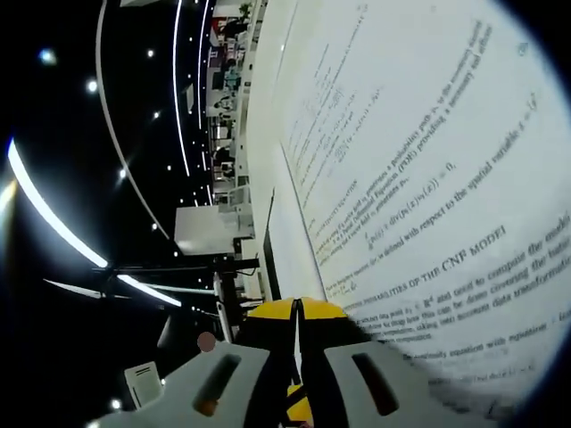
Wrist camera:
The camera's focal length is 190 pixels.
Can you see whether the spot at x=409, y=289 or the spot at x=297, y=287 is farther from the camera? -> the spot at x=297, y=287
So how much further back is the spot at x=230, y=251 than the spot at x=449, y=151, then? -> 445.4 cm
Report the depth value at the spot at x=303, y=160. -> 13.0 cm
